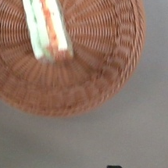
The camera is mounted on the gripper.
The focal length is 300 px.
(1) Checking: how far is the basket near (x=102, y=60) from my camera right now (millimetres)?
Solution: 543 mm
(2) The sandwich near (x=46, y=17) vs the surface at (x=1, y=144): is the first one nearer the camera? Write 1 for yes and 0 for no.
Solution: 1
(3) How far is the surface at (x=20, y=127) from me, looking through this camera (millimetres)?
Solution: 595 mm
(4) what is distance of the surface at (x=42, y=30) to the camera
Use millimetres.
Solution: 428 mm
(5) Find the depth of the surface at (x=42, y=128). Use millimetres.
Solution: 598 mm
